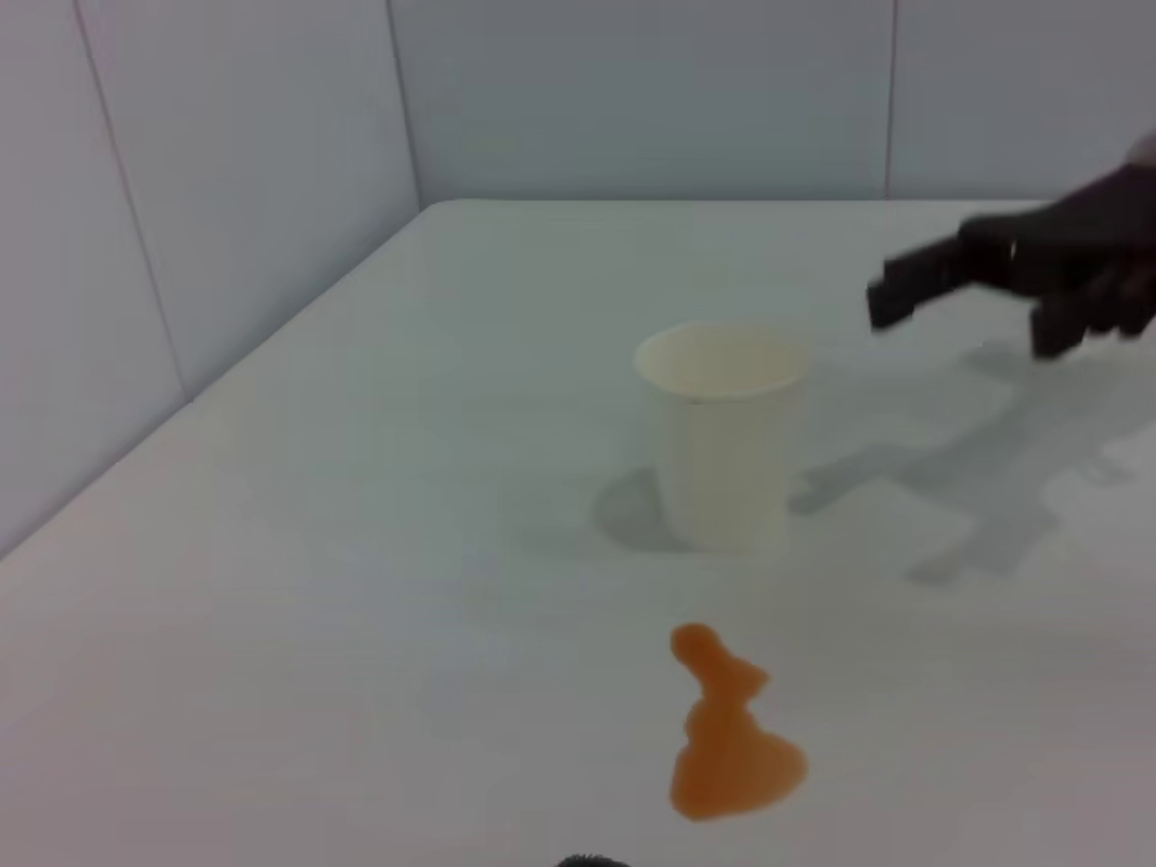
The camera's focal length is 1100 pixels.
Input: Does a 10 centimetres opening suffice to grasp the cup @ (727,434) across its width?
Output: yes
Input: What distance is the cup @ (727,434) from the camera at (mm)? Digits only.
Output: 433
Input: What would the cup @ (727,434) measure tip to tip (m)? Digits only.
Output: 0.099
